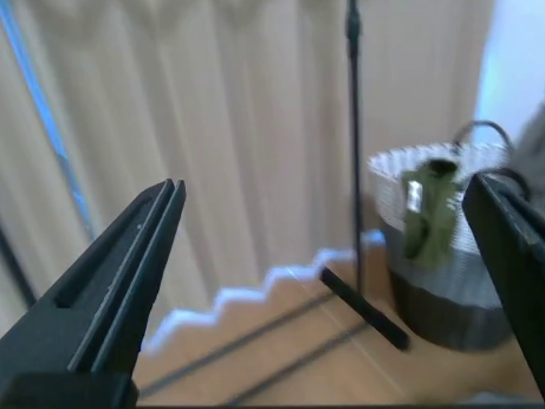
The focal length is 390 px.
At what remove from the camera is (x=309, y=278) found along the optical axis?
4.217 feet

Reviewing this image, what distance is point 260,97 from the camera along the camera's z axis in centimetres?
102.3

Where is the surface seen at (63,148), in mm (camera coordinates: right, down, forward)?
(-441, -119, 829)

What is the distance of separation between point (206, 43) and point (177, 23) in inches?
2.88

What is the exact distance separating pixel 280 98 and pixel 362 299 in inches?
24.69

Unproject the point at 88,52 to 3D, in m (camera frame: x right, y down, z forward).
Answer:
(-0.387, -0.320, 0.823)

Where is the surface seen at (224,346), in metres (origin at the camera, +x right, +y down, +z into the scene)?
(-0.137, 0.398, 1.082)

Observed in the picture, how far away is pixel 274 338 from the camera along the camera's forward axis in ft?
3.56

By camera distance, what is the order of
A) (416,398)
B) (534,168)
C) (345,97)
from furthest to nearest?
(345,97) → (416,398) → (534,168)

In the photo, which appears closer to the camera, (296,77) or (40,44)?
(40,44)

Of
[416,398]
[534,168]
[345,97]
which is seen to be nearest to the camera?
[534,168]

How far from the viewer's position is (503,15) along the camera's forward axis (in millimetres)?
1195

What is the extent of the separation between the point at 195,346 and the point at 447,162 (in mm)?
826

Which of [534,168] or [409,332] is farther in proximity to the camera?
[409,332]

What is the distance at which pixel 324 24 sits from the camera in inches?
38.82

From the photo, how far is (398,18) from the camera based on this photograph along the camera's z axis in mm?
1083

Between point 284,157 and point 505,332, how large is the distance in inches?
28.98

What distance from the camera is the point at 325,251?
1.32m

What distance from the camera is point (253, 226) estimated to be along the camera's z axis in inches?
44.69

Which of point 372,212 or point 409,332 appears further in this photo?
point 372,212

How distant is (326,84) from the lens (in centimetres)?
106.0

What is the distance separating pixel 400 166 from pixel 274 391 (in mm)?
678

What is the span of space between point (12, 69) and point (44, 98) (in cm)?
6.8
